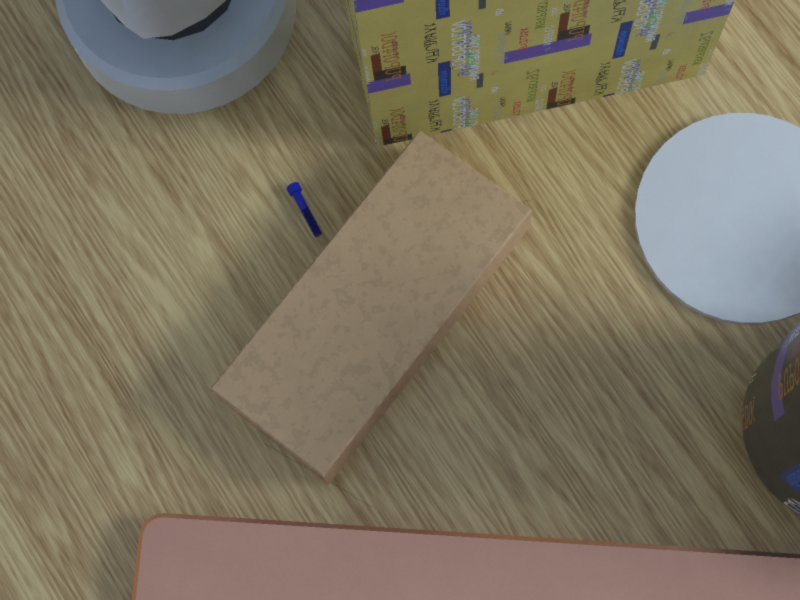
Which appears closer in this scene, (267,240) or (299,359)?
(299,359)

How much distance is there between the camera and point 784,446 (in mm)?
540

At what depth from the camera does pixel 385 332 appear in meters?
0.597

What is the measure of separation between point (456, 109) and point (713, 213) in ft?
0.393

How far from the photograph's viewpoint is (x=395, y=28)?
0.532m

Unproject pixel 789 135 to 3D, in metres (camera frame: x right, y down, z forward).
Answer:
(0.170, -0.072, 0.634)

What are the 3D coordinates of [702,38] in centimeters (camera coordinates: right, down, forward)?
(12.6, -10.9, 60.5)

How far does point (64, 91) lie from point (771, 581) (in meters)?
0.374

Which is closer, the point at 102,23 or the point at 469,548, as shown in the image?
the point at 469,548

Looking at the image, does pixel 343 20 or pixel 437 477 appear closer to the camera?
pixel 437 477

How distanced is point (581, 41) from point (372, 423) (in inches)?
7.01

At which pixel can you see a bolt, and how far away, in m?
(304, 208), 0.634 m

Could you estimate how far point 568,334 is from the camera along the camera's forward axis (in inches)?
24.42

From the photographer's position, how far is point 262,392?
0.593 m

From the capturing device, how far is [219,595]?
1.926 feet

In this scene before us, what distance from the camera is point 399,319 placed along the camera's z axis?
23.54 inches

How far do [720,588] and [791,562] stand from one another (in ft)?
0.100

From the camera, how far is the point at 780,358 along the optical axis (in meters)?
0.539
